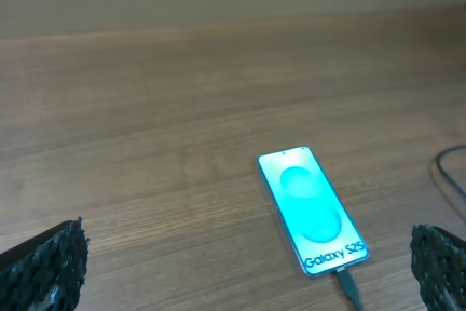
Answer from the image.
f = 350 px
Suppose the arm on whichever side of the frame is closer handles the phone. Is that the right-side arm?
1. no
2. yes
2
If one sentence says the phone is not left of centre and another says the phone is not right of centre, which sentence is wrong, the first or the second?
1. the second
2. the first
1
